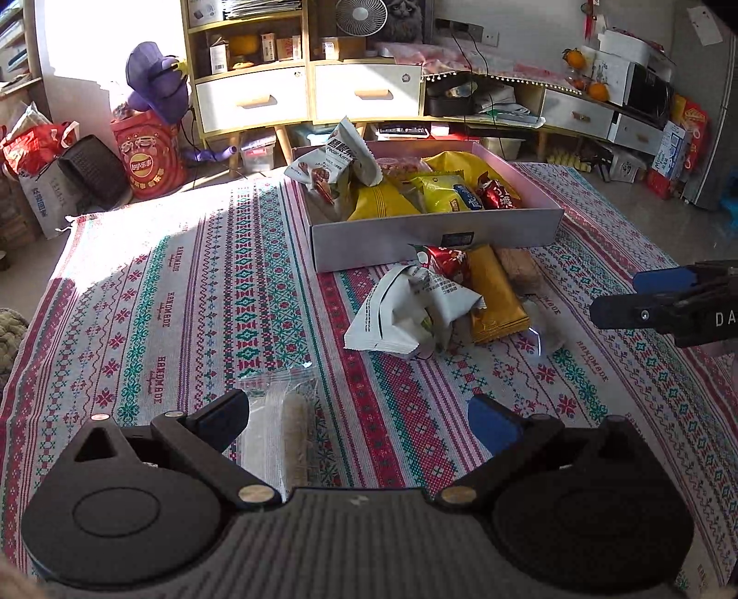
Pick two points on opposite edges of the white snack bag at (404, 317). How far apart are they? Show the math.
Actual size ~ 5.3 cm
Edge pixels: (366, 299), (447, 338)
Size in the image = sqrt((447 - 366)**2 + (338 - 299)**2) = 90 px
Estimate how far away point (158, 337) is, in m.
0.226
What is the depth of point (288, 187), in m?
0.385
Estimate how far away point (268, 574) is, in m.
0.039
